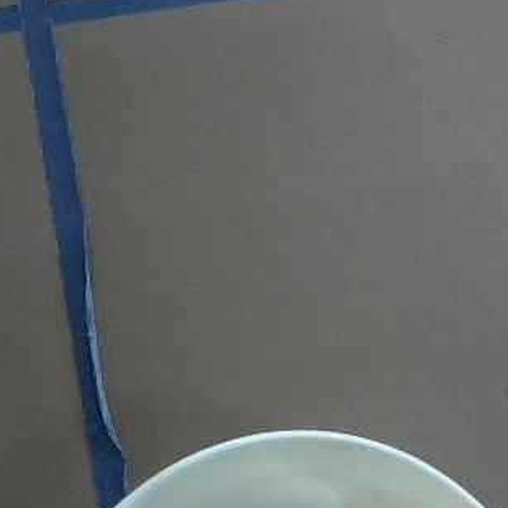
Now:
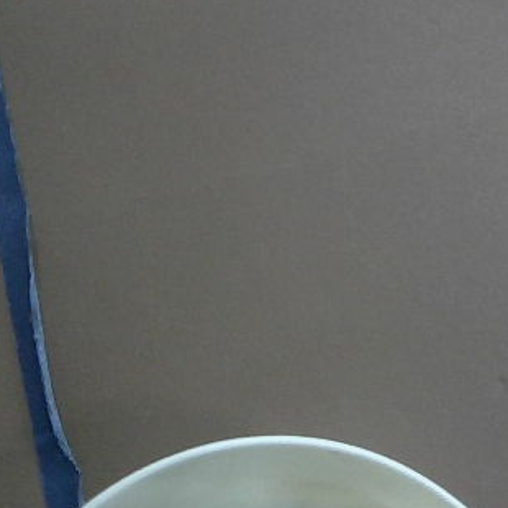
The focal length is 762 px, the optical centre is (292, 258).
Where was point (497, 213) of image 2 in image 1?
out of view
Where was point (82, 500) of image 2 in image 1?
[127, 486]
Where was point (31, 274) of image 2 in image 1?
[87, 278]
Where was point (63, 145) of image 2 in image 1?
[119, 162]
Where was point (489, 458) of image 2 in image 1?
[494, 464]
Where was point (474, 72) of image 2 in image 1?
[493, 113]
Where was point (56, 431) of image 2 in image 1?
[105, 421]
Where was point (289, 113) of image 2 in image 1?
[324, 143]
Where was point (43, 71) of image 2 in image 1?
[103, 94]
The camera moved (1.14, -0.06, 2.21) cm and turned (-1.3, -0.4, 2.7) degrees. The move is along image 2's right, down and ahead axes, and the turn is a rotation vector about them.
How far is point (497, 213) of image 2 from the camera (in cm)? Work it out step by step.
Same point in image 1: out of view, so can't triangulate
Estimated depth ≈ 22.8 cm
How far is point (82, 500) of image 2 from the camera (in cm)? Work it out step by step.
Same point in image 1: (127, 486)
Lens distortion: small
Without the rotation = (127, 486) rotated by (1.3, 0.4, -2.7) degrees = (144, 474)
Shift in x = 144 − 82 = 62 px
Pixels from centre = 144 − 292 = -148 px
Depth = (focal length × move right − pixels from centre × move ahead) / shift = (762 × 1.14 − (-148) × 2.21) / 62 = (868.68 − (-327.08)) / 62 = 1195.76 / 62 = 19.3 cm
